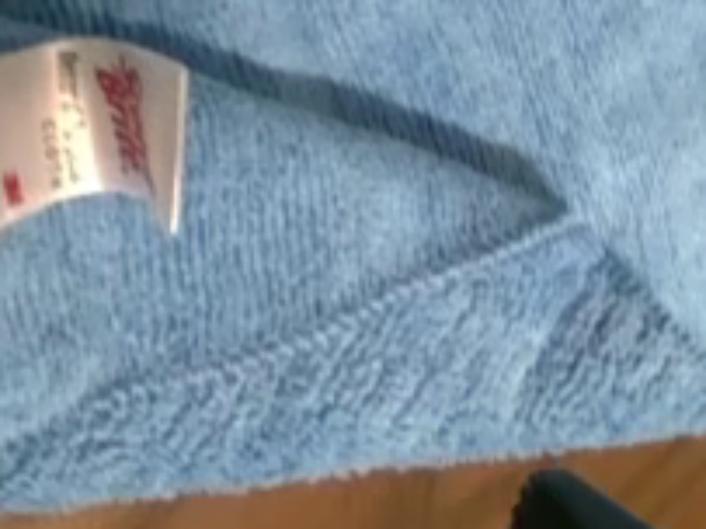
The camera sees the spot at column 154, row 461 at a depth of 16.3 cm.
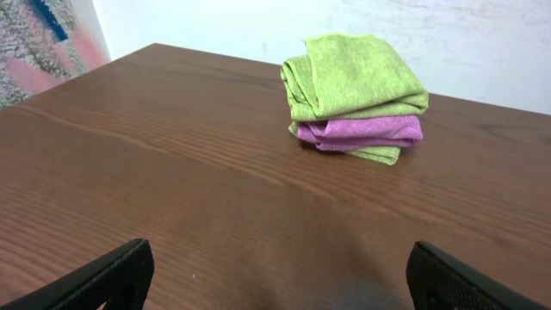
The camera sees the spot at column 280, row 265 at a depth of 25.3 cm.
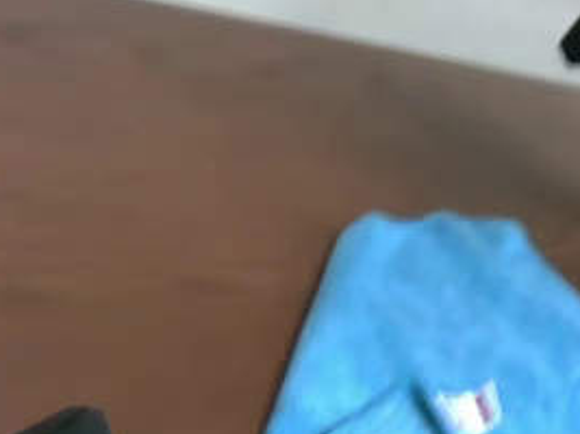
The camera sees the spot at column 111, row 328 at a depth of 34.2 cm.
